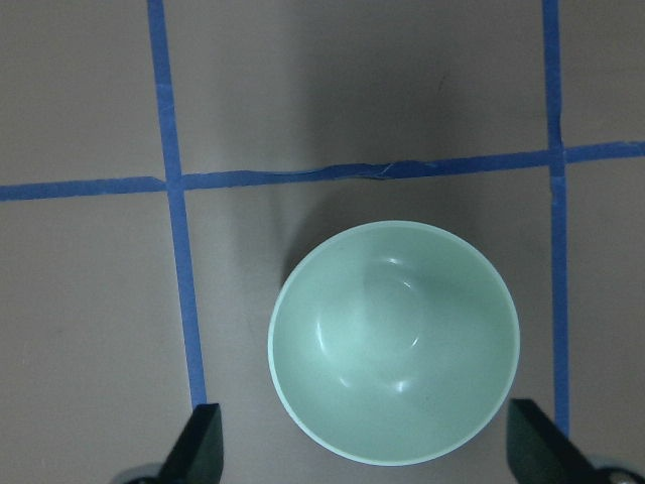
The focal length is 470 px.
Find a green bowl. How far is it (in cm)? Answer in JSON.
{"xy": [395, 330], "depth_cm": 30.1}
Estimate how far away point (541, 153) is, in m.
0.293
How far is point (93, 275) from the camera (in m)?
0.296
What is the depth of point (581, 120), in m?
0.291
